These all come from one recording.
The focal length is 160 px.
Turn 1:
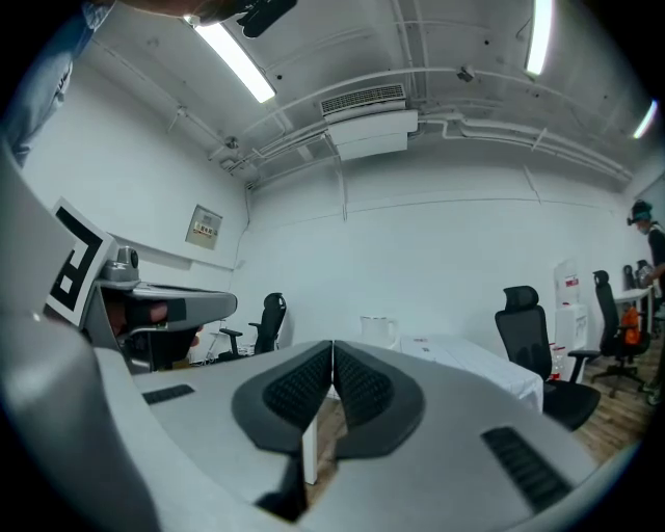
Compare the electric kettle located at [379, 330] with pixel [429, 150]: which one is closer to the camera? Between pixel [429, 150] and the electric kettle located at [379, 330], the nearer to the camera turns out to be the electric kettle located at [379, 330].
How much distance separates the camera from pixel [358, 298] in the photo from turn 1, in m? In camera coordinates, pixel [358, 298] in the photo from turn 1 has a depth of 1.56 metres.
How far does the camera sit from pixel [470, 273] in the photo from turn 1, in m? Judging by eye, pixel [470, 273] in the photo from turn 1 is 1.21 metres from the camera.
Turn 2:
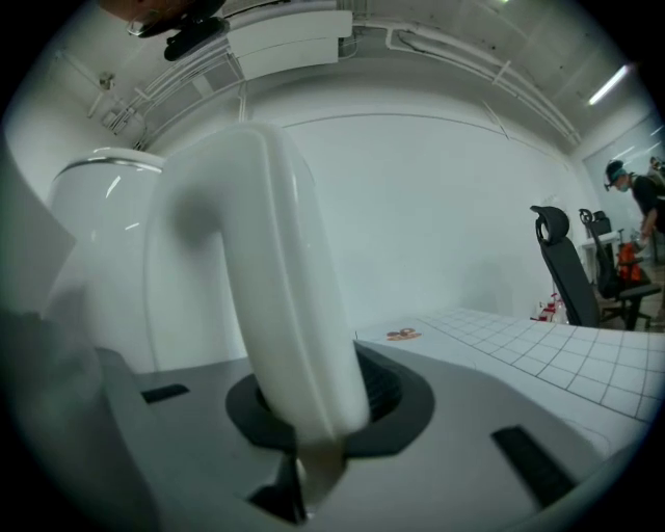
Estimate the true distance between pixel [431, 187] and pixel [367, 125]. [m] The Euclidean distance from pixel [431, 187] to pixel [367, 125] measures 0.61 metres.
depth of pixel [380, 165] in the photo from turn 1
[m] The depth at pixel [380, 165] in the photo from turn 1 is 1.82 metres.
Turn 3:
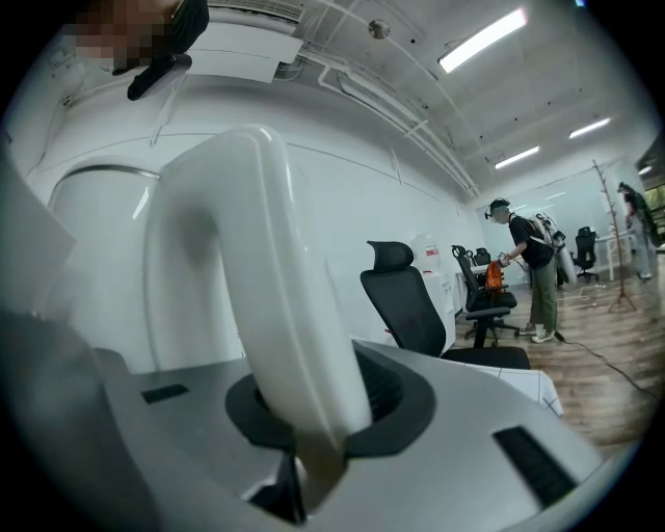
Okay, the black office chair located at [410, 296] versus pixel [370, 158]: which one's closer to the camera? Between the black office chair located at [410, 296] and pixel [370, 158], the lens is nearest to the black office chair located at [410, 296].
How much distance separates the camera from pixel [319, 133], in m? The estimated depth of pixel [319, 133] from the camera is 1.30 metres.
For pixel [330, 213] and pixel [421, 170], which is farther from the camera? In terms of distance to the camera, between pixel [330, 213] and pixel [421, 170] the larger belongs to pixel [421, 170].
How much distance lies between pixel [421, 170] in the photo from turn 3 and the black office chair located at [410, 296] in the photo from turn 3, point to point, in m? Straight-line distance, pixel [421, 170] in the photo from turn 3 to the black office chair located at [410, 296] in the photo from turn 3: 2.71 metres.
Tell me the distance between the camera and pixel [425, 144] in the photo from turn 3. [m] Pixel [425, 144] in the photo from turn 3 appears at a camera distance of 1.81 metres.
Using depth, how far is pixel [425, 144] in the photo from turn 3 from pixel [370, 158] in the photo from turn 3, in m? The estimated distance from pixel [370, 158] in the photo from turn 3 to pixel [425, 144] in the photo from turn 3 is 1.11 metres.
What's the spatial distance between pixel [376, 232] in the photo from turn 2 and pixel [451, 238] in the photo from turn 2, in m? A string stretched from pixel [376, 232] in the photo from turn 2 to pixel [451, 238] in the photo from turn 2 would measure 0.44 metres.
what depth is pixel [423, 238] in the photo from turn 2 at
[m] Pixel [423, 238] in the photo from turn 2 sits 0.76 metres from the camera.
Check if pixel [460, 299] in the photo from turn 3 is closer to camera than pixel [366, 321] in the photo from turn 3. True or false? False
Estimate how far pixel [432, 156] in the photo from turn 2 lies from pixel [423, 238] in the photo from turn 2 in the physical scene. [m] Going straight from pixel [423, 238] in the photo from turn 2 to pixel [432, 156] in the photo from turn 2 covers 0.60 metres.
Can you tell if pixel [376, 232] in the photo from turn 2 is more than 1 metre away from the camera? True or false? False
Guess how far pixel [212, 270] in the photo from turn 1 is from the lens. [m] Looking through the camera, pixel [212, 270] in the photo from turn 1 is about 1.93 metres away.
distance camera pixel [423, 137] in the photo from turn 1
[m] Pixel [423, 137] in the photo from turn 1 sits 1.68 metres from the camera.
